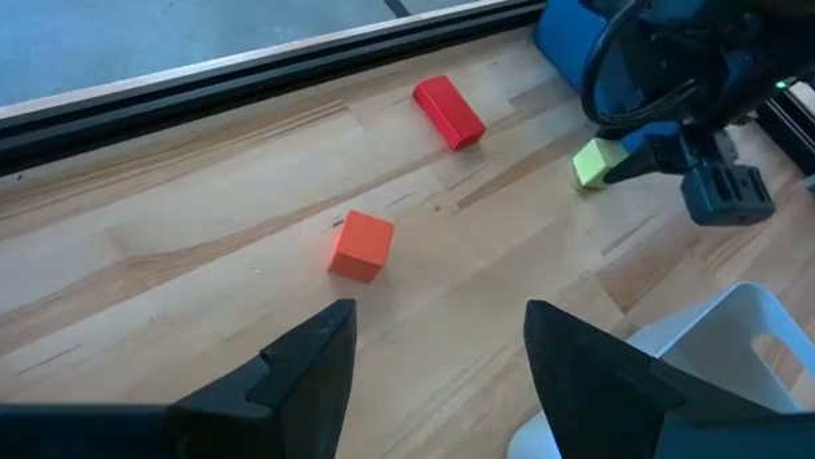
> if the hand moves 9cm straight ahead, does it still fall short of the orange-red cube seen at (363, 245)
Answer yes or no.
yes
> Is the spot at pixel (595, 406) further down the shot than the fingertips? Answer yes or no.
Yes.
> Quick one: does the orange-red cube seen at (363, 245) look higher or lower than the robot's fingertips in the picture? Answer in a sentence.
The orange-red cube seen at (363, 245) is higher in the picture.
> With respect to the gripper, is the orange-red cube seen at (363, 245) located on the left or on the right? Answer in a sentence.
Aligning the TCP with the orange-red cube seen at (363, 245) requires a shift to the left.
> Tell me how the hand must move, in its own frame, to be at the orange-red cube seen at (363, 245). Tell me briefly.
Shift 3.7cm left, 3.1cm down and 14.4cm forward.
